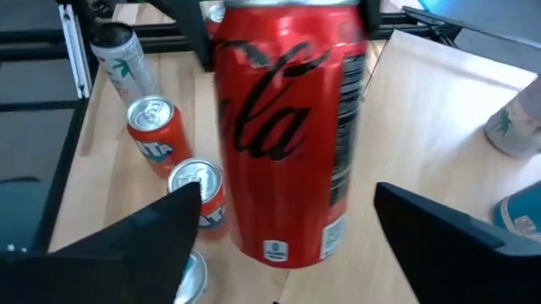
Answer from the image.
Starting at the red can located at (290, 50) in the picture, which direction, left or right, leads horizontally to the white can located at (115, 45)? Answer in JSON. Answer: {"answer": "left"}
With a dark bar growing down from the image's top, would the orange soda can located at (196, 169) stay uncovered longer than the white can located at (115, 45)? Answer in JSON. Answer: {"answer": "yes"}
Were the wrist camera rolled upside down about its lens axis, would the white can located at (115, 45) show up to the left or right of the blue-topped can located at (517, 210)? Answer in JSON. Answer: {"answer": "right"}
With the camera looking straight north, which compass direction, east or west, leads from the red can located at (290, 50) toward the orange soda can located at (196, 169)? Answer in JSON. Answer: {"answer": "west"}
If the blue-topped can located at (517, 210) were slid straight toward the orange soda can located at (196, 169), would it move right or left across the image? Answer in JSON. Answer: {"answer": "left"}
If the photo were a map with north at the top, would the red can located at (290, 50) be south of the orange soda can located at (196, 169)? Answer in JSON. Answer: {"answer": "no"}
